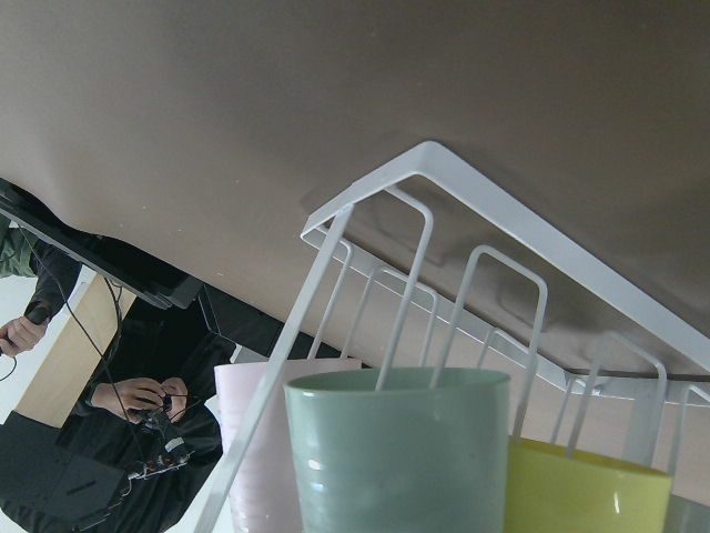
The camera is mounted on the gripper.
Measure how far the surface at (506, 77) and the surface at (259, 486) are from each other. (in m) approx. 0.19 m
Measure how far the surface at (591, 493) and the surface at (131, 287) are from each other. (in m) approx. 0.57 m
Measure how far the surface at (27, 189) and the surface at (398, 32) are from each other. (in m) approx. 0.52 m
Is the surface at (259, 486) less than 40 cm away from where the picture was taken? yes
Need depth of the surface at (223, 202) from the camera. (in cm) approx. 34 cm
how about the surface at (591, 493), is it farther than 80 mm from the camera yes
